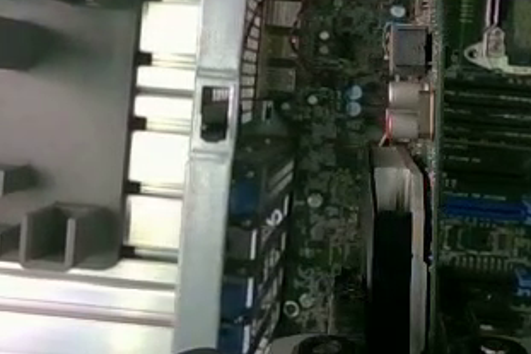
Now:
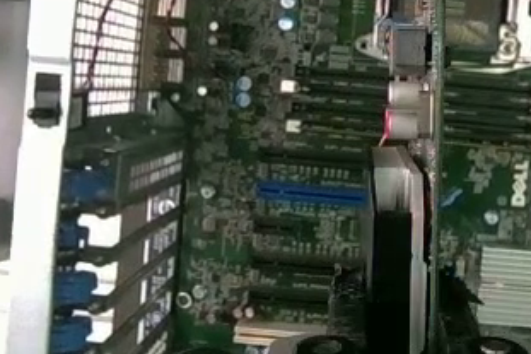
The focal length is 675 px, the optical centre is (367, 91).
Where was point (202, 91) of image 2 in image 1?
[313, 100]
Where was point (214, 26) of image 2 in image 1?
[325, 35]
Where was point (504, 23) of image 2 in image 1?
out of view
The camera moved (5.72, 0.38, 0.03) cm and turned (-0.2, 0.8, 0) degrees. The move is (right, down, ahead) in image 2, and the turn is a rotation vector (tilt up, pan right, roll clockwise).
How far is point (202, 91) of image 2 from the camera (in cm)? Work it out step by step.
In image 1: (313, 100)
Lens distortion: small
Without the rotation = (313, 100) rotated by (0.2, -0.8, 0) degrees = (304, 98)
Disparity in x = 304 - 202 = 102 px
Pixels from centre = 304 - 367 = -63 px
Depth = (focal length * move right - pixels from centre * move ahead) / disparity = (675 * 5.72 - (-63) * 0.03) / 102 = (3861 - (-1.89)) / 102 = 3862.89 / 102 = 37.9 cm
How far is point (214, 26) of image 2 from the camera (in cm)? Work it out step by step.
In image 1: (325, 35)
Lens distortion: small
Without the rotation = (325, 35) rotated by (0.2, -0.8, 0) degrees = (316, 33)
Disparity in x = 316 - 214 = 102 px
Pixels from centre = 316 - 367 = -51 px
Depth = (focal length * move right - pixels from centre * move ahead) / disparity = (675 * 5.72 - (-51) * 0.03) / 102 = (3861 - (-1.53)) / 102 = 3862.53 / 102 = 37.9 cm
